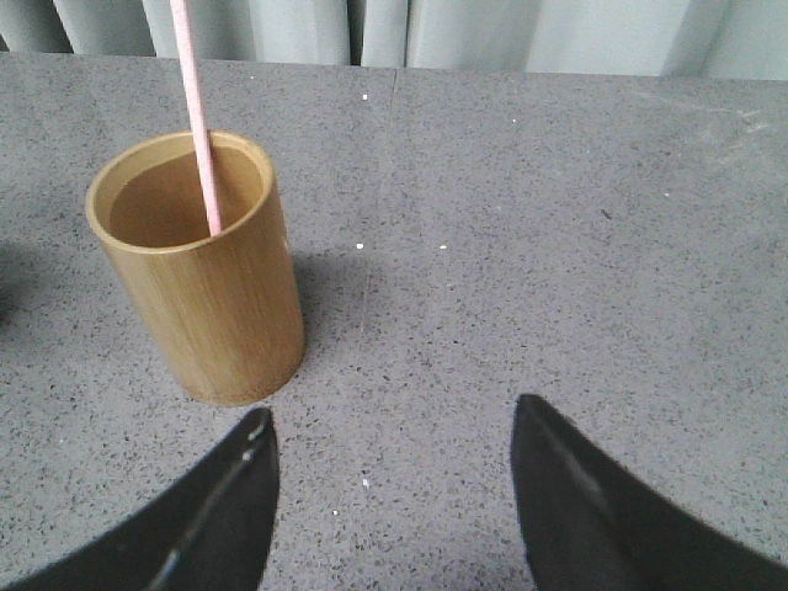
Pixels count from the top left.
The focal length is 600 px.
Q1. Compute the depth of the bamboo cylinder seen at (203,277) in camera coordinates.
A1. about 0.253 meters

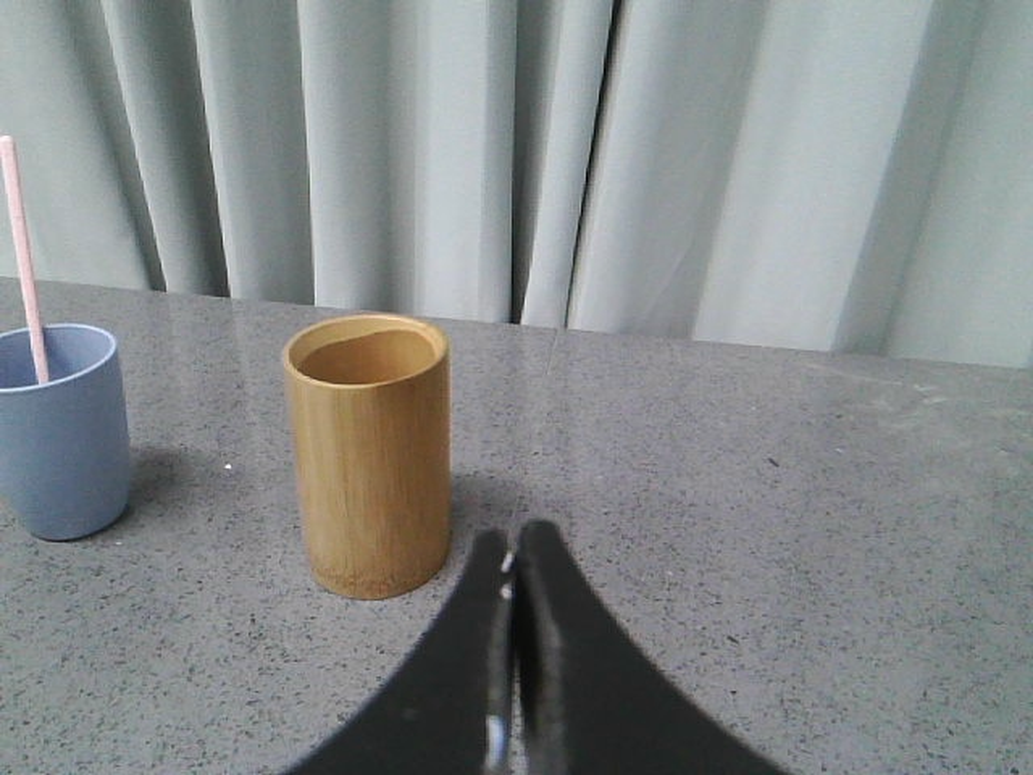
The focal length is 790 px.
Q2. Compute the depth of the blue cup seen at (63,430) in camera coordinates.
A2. about 0.408 meters

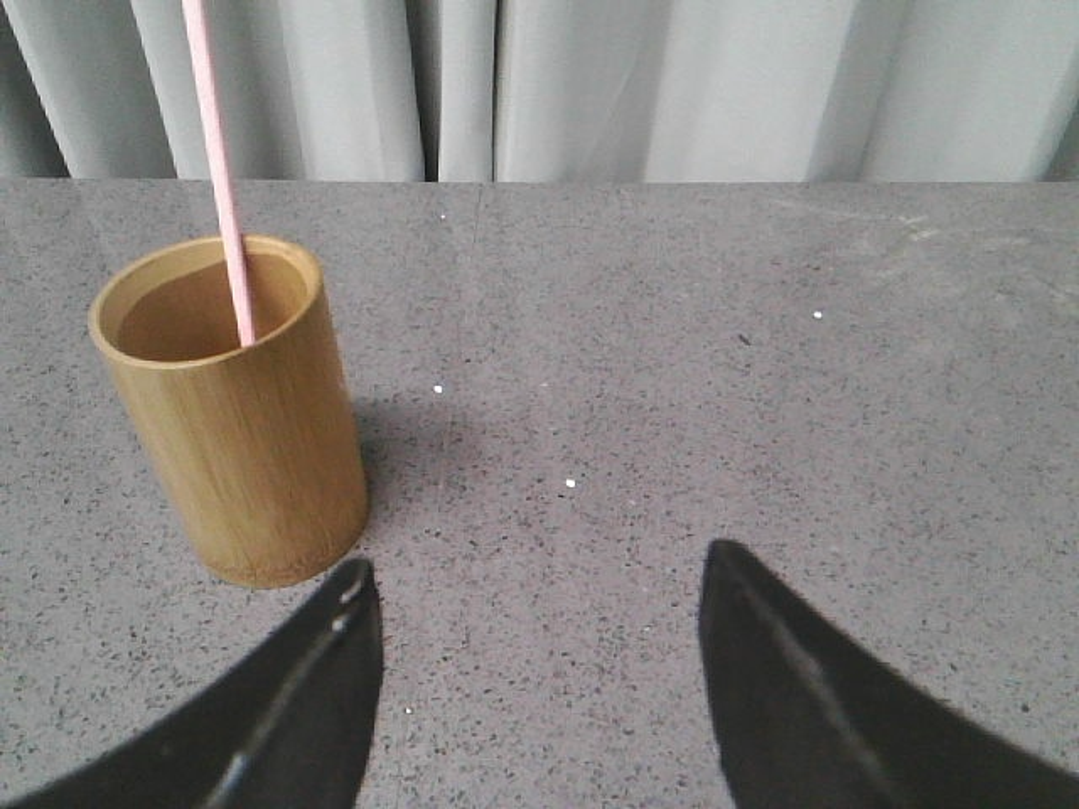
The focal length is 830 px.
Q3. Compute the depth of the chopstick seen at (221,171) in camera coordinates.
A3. about 0.317 meters

